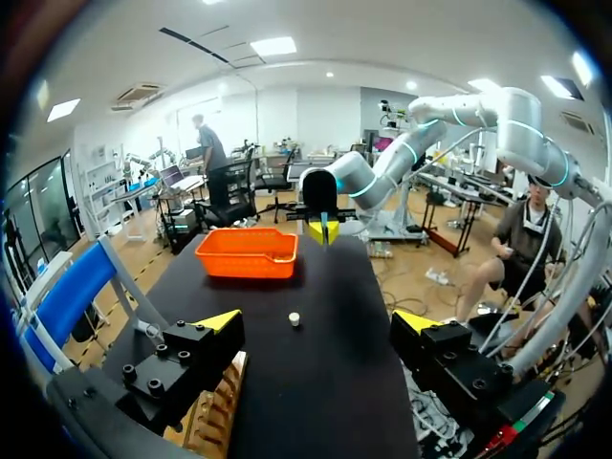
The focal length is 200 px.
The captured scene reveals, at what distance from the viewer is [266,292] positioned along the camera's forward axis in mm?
507

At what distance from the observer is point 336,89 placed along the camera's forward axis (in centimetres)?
402.8

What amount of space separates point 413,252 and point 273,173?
2.24 meters

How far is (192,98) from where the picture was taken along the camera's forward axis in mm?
3366

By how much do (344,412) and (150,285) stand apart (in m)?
2.11

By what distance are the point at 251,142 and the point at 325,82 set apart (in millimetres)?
2410

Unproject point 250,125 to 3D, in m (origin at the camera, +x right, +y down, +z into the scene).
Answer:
(-1.683, -2.904, 4.401)

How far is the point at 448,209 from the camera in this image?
333.0cm

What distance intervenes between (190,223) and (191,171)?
2.91 metres

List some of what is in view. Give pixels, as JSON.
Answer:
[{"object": "orange bin", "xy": [247, 254]}]

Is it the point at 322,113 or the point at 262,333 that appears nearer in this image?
the point at 262,333

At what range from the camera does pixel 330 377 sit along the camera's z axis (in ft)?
1.01

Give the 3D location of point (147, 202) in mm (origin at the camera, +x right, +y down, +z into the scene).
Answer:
(-4120, -916, 3645)

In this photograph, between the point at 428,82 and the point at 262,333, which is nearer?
the point at 262,333

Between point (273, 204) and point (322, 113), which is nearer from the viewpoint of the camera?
point (273, 204)

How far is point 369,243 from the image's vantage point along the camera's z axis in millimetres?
2106

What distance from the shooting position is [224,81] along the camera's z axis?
2.91m

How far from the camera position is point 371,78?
3.25m
